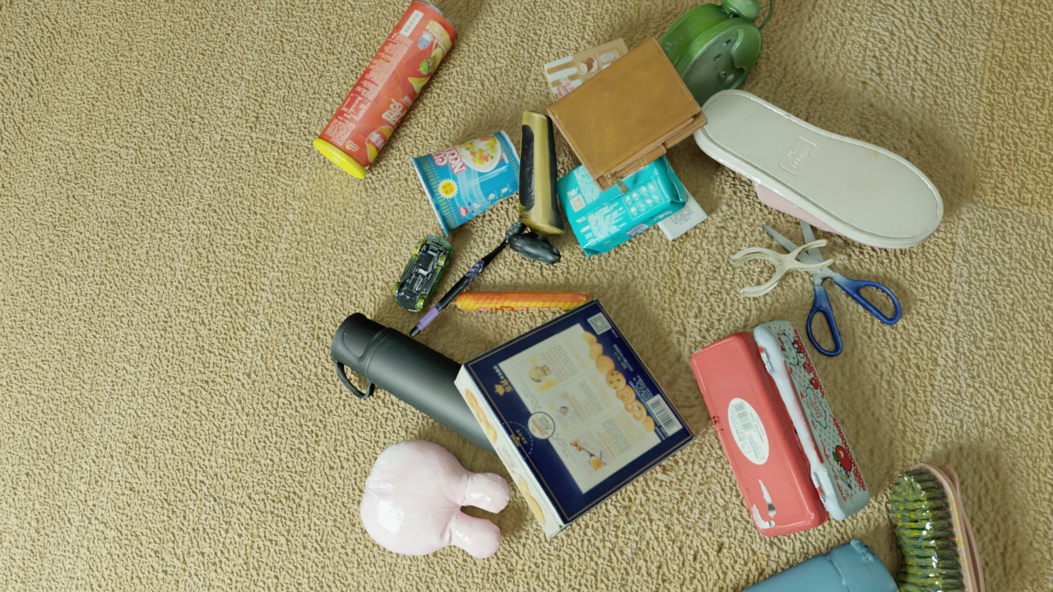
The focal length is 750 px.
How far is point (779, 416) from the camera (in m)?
0.720
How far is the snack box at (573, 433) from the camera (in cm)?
75.8
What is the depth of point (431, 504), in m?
0.772
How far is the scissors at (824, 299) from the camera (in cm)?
80.3
